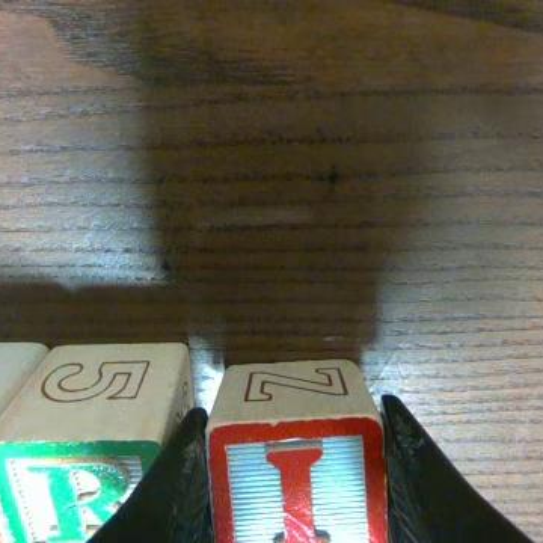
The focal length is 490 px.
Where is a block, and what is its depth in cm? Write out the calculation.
Pixel: (294, 429)
Edges: (209, 455), (382, 450)
Apparent span = sqrt((382 - 209)**2 + (455 - 450)**2) = 173 px
Actual span ~ 2.9 cm
Depth = focal length * actual span / apparent span = 490 * 2.9 / 173 = 8.2 cm
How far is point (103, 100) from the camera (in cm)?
8.8
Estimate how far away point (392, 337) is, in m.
0.109
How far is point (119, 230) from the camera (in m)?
0.098
